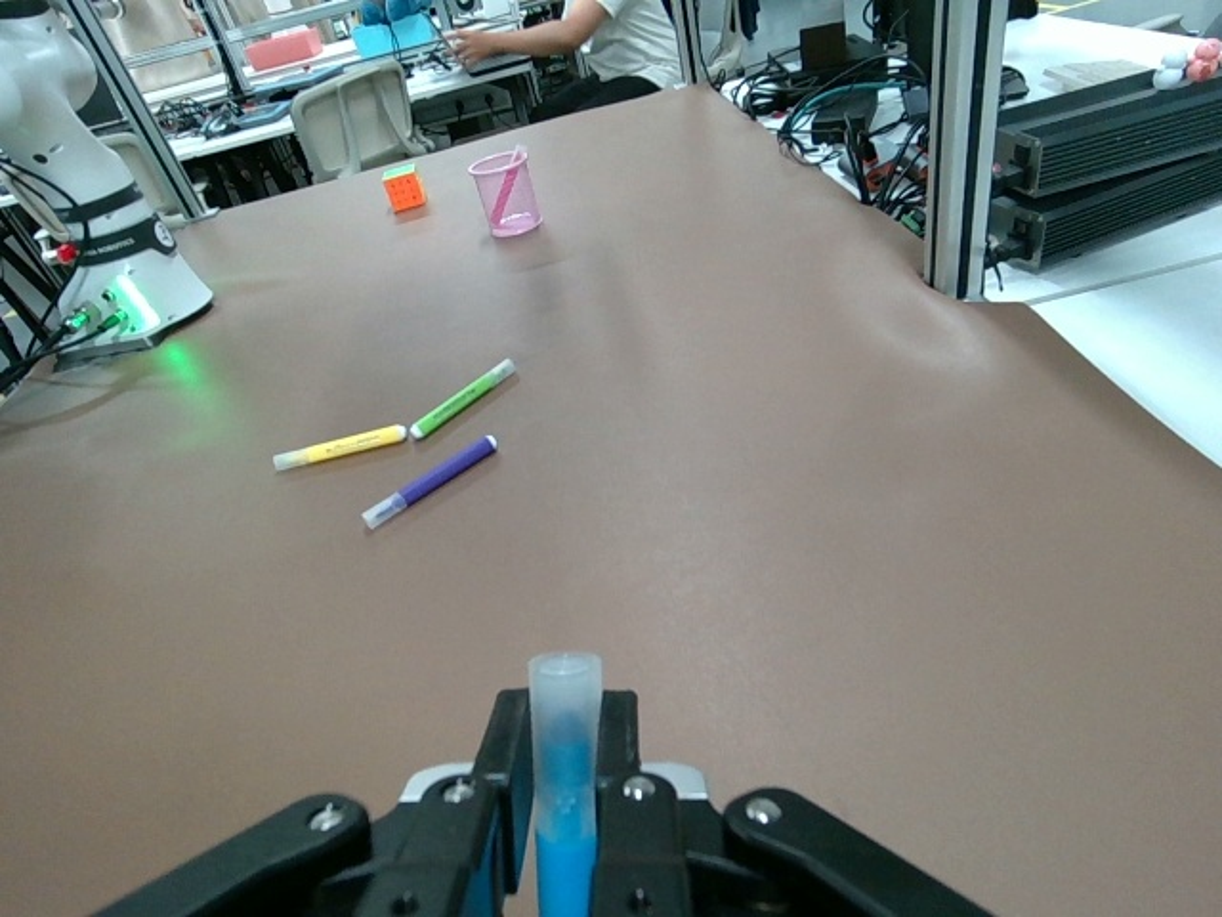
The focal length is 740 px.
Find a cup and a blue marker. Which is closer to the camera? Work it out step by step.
Cup: at (503, 172), depth ~ 106.2 cm
Blue marker: at (566, 679), depth ~ 15.0 cm
Comparison: 15.0 < 106.2
Answer: blue marker
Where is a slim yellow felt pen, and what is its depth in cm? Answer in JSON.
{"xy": [392, 434], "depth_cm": 70.6}
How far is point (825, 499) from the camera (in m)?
0.530
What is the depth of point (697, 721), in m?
0.412
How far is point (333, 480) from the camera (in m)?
0.681
